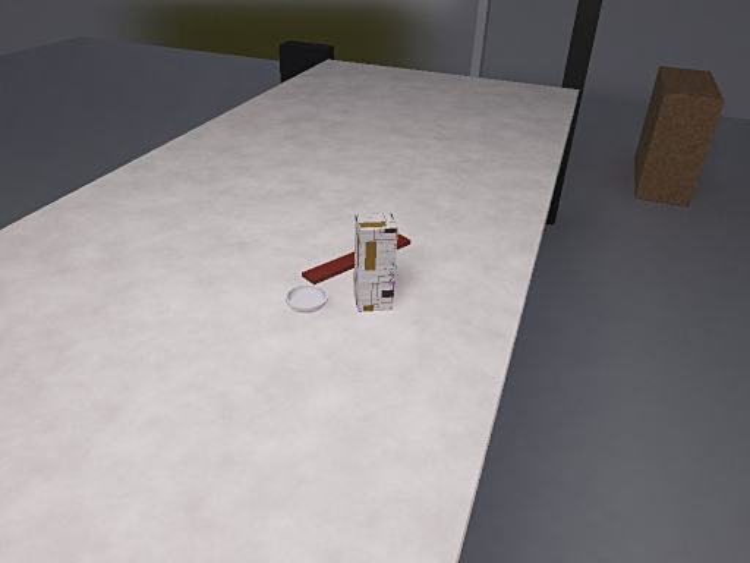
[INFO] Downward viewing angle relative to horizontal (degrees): 32
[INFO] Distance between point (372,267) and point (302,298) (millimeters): 115
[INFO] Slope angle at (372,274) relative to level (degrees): 90
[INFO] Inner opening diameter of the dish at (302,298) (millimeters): 50
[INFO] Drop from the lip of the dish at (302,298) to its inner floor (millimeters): 9
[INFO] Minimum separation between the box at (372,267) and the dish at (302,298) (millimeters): 37
